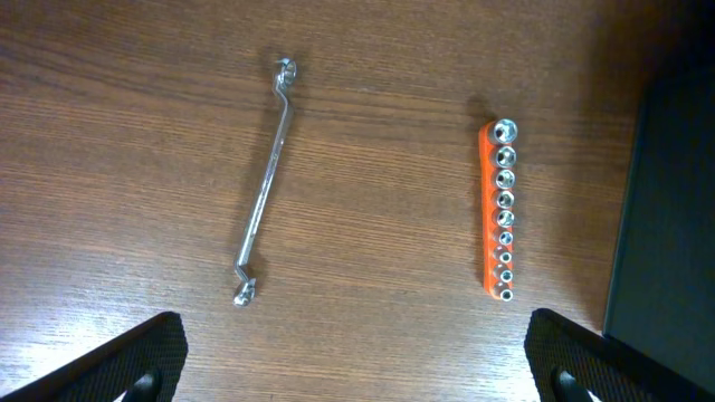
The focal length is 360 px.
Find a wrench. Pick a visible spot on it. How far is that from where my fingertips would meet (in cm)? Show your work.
Where the fingertips would meet: at (354, 330), depth ~ 9.5 cm
Wrench: at (284, 78), depth ~ 23.1 cm
Forward = object depth - fingertip depth = 23.1 - 9.5 = 13.6 cm
Right of the fingertips ~ -4.6 cm
Down from the fingertips ~ -11.2 cm
Straight-line distance = sqrt(forward**2 + right**2 + down**2) = sqrt(13.6**2 + (-4.6)**2 + (-11.2)**2) = 18.2 cm
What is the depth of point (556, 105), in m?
0.25
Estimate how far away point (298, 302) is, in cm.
25.3
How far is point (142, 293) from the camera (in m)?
0.25
